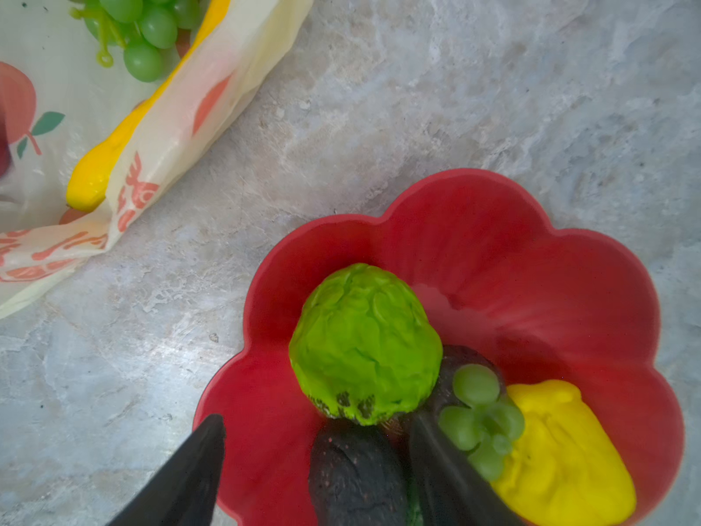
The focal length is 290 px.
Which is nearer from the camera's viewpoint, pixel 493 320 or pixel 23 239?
pixel 23 239

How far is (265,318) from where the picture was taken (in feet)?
0.480

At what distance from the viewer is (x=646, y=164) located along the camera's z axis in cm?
21.6

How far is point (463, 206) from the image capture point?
159 mm

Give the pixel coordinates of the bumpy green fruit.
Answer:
(365,341)

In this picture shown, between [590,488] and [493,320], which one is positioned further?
[493,320]

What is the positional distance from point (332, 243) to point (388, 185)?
0.067 meters

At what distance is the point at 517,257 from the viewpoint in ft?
0.572

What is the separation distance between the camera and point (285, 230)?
0.186 meters

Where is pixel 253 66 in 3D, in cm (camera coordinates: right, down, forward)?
(-4.0, -7.4, 11.6)

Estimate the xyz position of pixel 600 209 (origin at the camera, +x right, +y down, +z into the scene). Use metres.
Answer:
(0.166, -0.033, 0.215)

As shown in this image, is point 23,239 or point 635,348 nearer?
point 23,239

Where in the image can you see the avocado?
[355,478]

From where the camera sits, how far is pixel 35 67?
0.154m

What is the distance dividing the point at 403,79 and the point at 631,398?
21.5cm

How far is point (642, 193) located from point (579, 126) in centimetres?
6.2

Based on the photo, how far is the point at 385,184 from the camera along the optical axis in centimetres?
19.3

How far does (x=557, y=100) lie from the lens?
204mm

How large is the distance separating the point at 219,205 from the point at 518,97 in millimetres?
201
